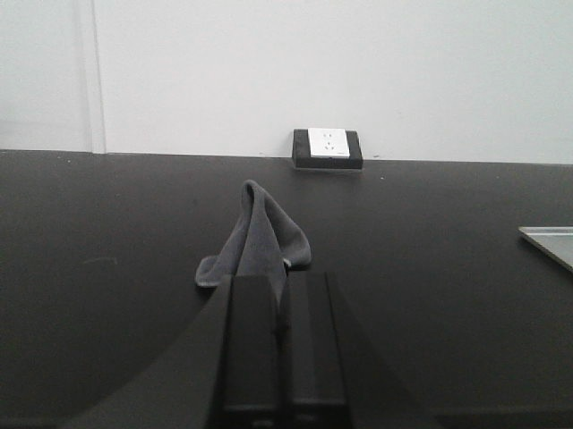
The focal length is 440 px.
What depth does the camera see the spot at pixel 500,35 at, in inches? 37.8 in
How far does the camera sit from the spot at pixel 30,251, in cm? 53.3 cm
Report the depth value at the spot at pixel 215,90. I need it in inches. 37.7 in
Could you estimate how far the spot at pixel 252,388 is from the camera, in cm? 8.1 cm
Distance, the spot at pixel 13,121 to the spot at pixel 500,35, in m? 1.056 m
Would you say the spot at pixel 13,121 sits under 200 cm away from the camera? yep
